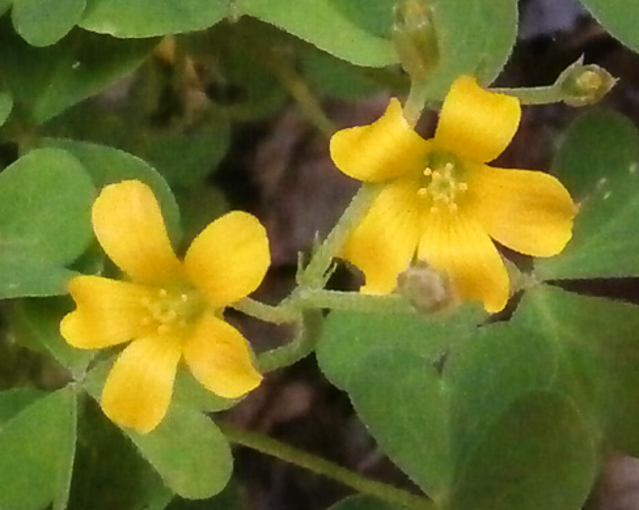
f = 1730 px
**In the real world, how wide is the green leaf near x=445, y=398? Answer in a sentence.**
From the image, the width of the green leaf near x=445, y=398 is estimated at 1.1 cm.

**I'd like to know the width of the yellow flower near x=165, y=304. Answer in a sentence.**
The yellow flower near x=165, y=304 measures 1.2 cm across.

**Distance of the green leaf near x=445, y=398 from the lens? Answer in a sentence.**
Looking through the camera, the green leaf near x=445, y=398 is about 9.4 cm away.

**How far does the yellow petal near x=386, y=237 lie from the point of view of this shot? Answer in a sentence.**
The photo places the yellow petal near x=386, y=237 at a depth of 8.6 cm.

